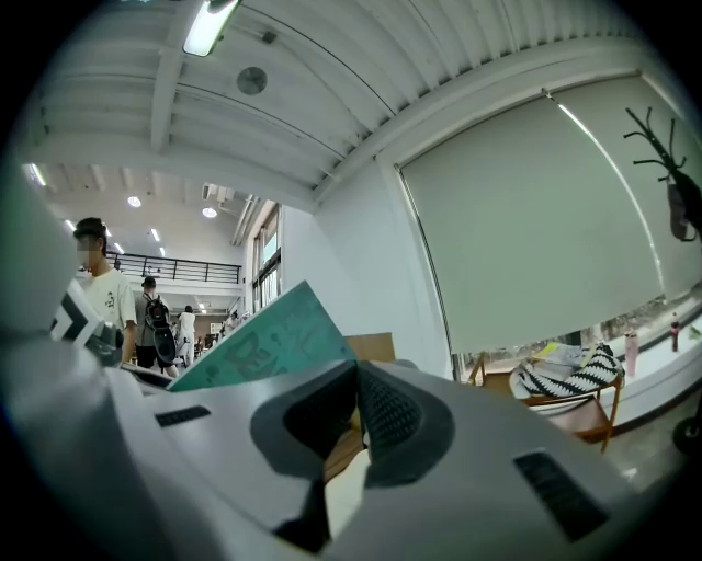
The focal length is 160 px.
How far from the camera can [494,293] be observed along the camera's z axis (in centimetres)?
94.7

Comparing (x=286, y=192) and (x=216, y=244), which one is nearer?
(x=286, y=192)

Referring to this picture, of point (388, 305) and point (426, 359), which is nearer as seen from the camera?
point (426, 359)

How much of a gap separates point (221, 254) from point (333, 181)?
657.8 cm

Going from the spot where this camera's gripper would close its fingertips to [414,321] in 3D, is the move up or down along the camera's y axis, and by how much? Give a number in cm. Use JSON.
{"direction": "down", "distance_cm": 26.0}

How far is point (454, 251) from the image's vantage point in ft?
3.801

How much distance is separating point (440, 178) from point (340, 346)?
159.6cm

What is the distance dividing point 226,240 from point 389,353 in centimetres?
775.3

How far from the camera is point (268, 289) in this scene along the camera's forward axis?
4.421 metres

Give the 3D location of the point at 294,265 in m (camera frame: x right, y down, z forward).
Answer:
(-0.984, -0.213, 2.546)

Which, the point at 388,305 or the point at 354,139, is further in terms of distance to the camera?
the point at 354,139

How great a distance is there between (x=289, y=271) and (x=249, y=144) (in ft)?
6.293

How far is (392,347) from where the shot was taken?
123.9 cm

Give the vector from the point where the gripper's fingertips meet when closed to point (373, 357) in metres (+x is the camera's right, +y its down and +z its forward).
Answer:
(0.156, 0.622, 1.225)

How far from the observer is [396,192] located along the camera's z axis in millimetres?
1326

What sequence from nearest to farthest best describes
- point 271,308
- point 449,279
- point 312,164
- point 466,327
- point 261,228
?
point 271,308, point 466,327, point 449,279, point 312,164, point 261,228

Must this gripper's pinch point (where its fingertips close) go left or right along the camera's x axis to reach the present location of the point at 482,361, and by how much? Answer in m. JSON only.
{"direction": "right", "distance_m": 0.704}

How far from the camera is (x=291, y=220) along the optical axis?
9.150 ft

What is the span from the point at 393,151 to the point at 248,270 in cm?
623.3

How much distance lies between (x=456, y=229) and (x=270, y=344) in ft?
4.585

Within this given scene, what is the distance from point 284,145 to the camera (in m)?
1.385

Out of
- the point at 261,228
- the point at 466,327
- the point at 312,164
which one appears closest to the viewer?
the point at 466,327

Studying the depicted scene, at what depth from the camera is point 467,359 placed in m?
1.142

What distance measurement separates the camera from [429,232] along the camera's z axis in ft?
4.279

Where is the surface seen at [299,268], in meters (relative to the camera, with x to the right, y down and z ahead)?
(-0.846, -0.151, 2.417)

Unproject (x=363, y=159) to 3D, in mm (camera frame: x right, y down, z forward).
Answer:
(81, -1294, 1559)

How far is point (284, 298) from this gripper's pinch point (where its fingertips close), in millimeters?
128
